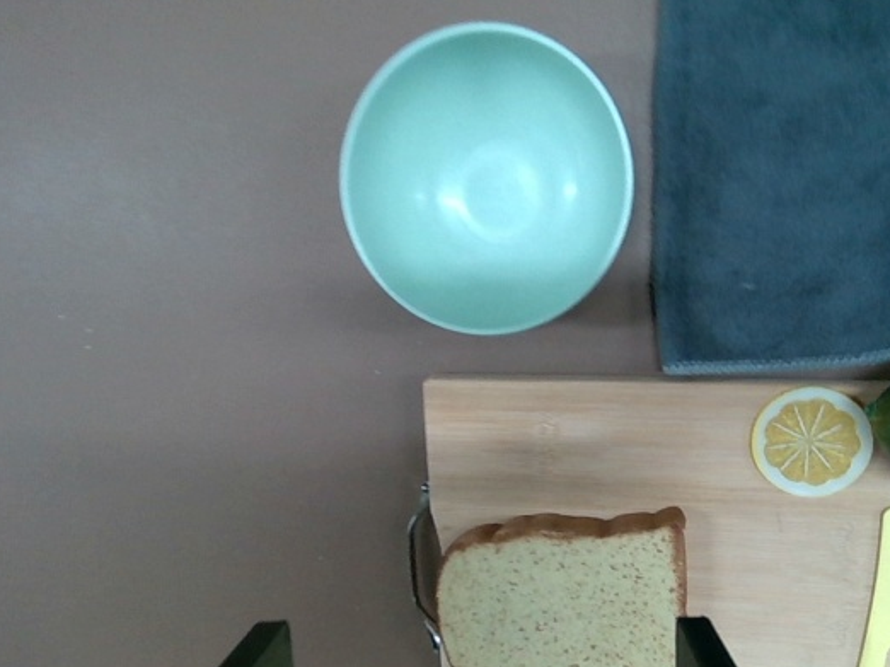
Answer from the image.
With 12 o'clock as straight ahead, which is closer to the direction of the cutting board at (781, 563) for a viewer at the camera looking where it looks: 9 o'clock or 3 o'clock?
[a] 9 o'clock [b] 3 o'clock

[b] 3 o'clock

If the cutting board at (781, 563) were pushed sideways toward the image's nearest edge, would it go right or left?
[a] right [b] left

[a] right

